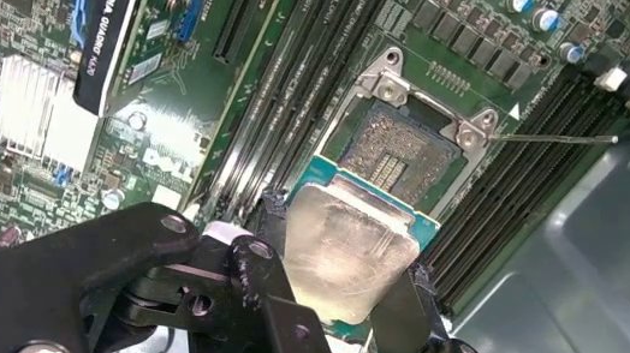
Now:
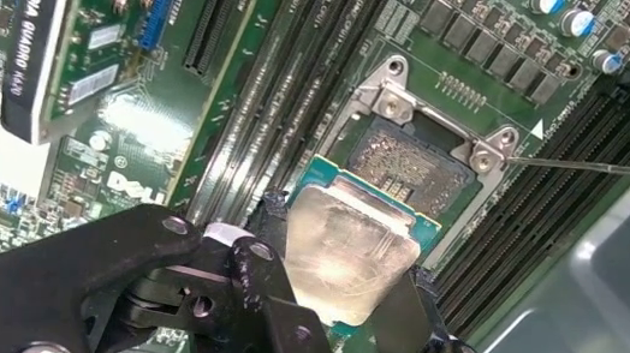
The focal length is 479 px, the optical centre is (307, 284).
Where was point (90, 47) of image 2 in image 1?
[148, 37]
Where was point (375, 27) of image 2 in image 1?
[375, 23]
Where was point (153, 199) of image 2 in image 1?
[181, 173]
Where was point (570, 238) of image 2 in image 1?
[545, 207]
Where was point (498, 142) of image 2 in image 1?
[480, 122]
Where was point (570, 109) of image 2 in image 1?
[542, 94]
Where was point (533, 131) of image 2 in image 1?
[510, 113]
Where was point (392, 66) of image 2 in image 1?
[389, 57]
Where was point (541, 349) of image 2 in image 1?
[520, 305]
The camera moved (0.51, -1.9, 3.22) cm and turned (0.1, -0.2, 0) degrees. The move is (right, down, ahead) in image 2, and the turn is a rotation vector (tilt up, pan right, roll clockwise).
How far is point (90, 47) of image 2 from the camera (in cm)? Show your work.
In image 1: (148, 37)
Lens distortion: small
Without the rotation = (148, 37) rotated by (-0.1, 0.2, 0) degrees = (150, 38)
Shift in x = 150 - 90 = 60 px
Pixels from centre = 150 - 307 = -157 px
Depth = (focal length * move right - pixels from centre * move ahead) / shift = (479 * 0.51 - (-157) * 3.22) / 60 = (244.29 - (-505.54)) / 60 = 749.83 / 60 = 12.5 cm
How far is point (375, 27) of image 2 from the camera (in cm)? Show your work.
In image 1: (375, 23)
Lens distortion: small
Without the rotation = (375, 23) rotated by (-0.1, 0.2, 0) degrees = (377, 24)
Shift in y = 24 - 27 = -3 px, too small to triangulate
Depth by eye: about 17.4 cm
